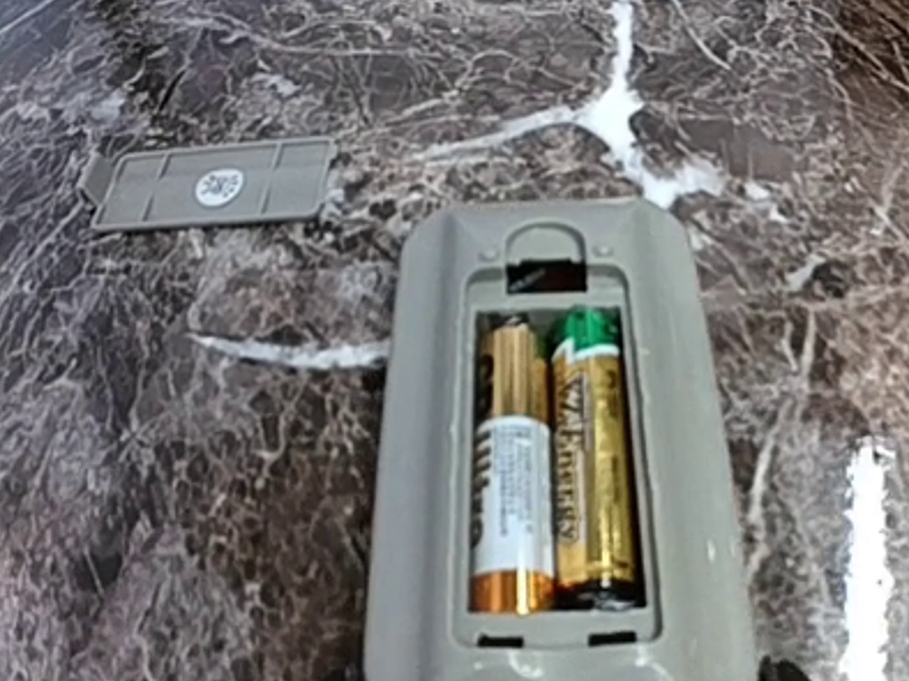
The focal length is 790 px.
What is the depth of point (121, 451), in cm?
12.6
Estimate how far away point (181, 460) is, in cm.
12.5
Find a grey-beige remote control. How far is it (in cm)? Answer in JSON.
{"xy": [672, 423], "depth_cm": 10.4}
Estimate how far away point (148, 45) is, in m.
0.204
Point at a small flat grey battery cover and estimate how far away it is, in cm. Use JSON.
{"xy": [215, 183], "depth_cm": 16.2}
